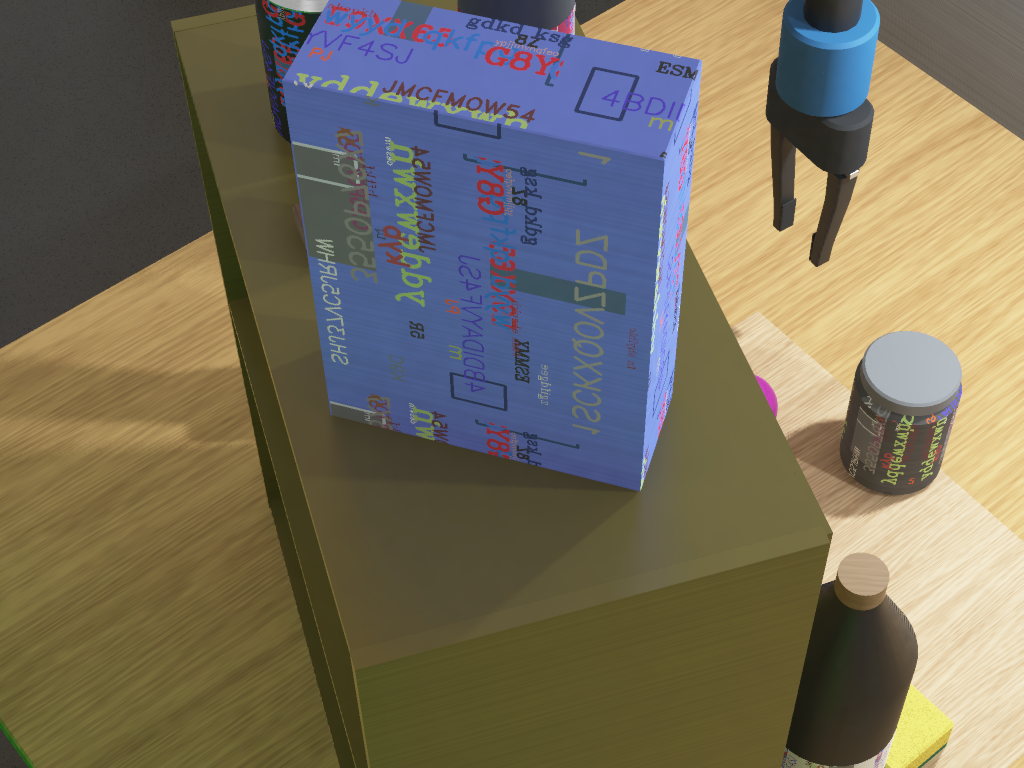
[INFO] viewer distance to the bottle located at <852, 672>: 1.09 meters
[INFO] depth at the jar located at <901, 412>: 1.39 meters
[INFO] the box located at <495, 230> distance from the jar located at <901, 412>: 0.70 meters
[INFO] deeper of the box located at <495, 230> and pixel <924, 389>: pixel <924, 389>
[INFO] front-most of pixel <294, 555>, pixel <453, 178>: pixel <453, 178>
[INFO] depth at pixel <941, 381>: 1.40 meters
